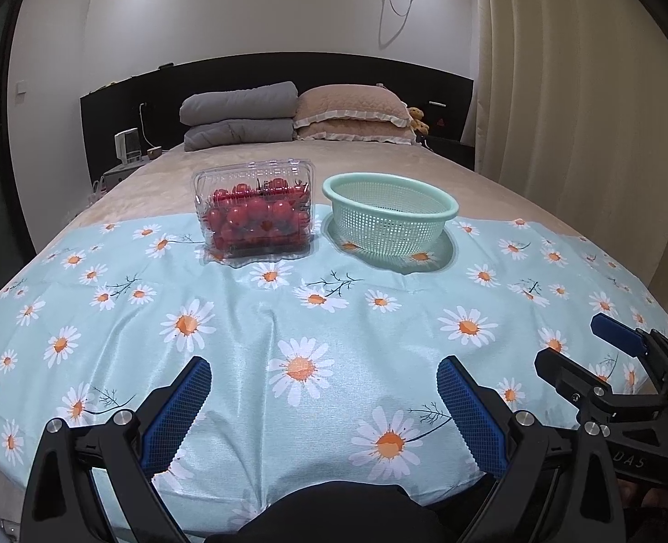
Question: How much distance separates the camera from the spot at pixel x=400, y=60? Use mm. Roughly is fine.
Answer: Approximately 1572 millimetres.

Question: From the camera, how far is the spot at pixel x=263, y=310? Use mm. Roughly is fine.
Answer: Approximately 281 millimetres.

Question: Report the depth value at the spot at pixel x=502, y=285. Use mm. Roughly is fine.
Answer: Approximately 356 millimetres.

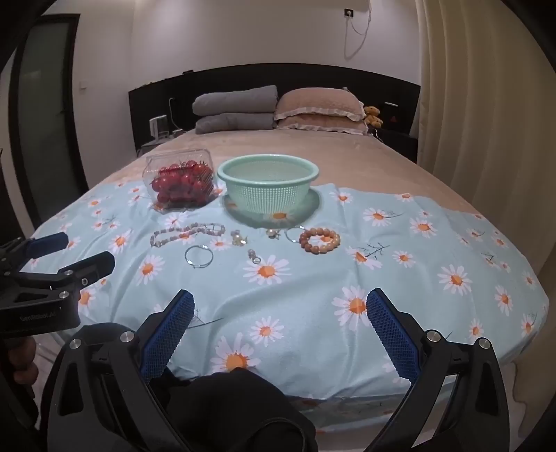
Question: How much distance separates the camera from the spot at pixel x=439, y=299? Use mm. Roughly is fine.
Answer: Approximately 225 millimetres.

Question: From the camera, how far is the spot at pixel x=436, y=234? Use mm. Roughly is fine.
Answer: Approximately 341 millimetres.

Question: Report the depth value at the spot at pixel x=254, y=58. Use mm. Roughly is fine.
Answer: Approximately 1479 millimetres.

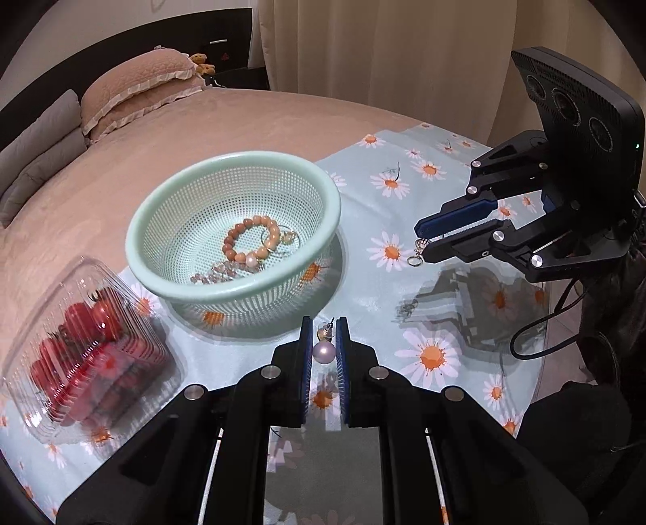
Question: How much distance separates the camera from the spot at pixel x=352, y=394? Use mm. Roughly is fine.
Answer: Approximately 73 millimetres.

Question: From the camera, how far is the spot at pixel x=218, y=207? Use mm. Roughly is fine.
Answer: Approximately 301 millimetres.

Question: Report the depth value at the spot at pixel x=254, y=152. Use mm. Roughly is fine.
Answer: Approximately 275 millimetres.

